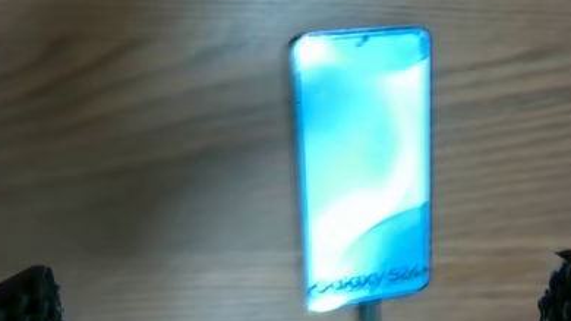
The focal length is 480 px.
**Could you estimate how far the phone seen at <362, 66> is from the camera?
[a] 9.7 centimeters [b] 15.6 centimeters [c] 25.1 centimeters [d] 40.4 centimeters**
c

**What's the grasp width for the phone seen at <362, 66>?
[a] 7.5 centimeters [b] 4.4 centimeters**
a

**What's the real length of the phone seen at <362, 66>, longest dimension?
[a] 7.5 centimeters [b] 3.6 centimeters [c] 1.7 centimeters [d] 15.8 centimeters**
d

